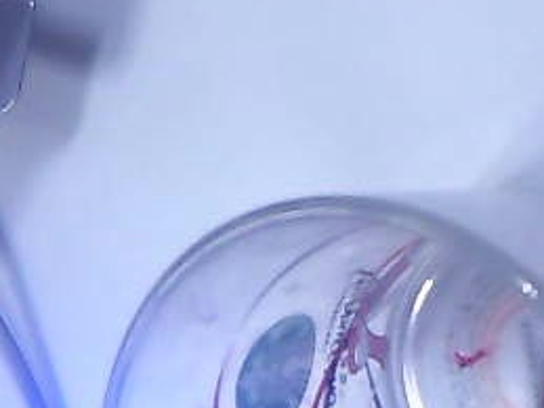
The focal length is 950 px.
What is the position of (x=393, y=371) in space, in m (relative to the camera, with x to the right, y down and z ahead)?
(0.026, 0.036, 0.202)

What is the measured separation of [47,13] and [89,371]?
3.75 inches

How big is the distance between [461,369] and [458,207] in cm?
3.5

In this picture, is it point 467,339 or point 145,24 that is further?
point 145,24

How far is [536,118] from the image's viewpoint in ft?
0.628

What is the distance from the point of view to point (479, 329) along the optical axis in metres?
0.199

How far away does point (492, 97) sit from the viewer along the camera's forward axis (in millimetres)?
197

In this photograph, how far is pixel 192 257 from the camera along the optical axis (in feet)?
0.788

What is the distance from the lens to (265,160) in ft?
0.749

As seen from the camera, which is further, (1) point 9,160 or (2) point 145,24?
(1) point 9,160

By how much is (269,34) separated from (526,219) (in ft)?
0.253

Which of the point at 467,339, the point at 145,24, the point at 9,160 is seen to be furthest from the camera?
the point at 9,160

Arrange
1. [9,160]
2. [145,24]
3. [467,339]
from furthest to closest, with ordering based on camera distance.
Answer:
[9,160] > [145,24] > [467,339]

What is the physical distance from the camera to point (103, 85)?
0.254 m

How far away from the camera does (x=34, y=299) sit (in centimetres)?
27.2

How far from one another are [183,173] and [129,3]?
0.046 metres

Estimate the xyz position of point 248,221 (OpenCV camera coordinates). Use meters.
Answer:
(-0.005, 0.004, 0.228)

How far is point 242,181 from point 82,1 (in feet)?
0.221

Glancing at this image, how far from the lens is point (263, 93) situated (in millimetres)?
228

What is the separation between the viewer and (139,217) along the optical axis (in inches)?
9.86

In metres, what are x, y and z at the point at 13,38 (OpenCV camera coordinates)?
(-0.061, -0.040, 0.240)

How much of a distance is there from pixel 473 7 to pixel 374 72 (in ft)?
0.088
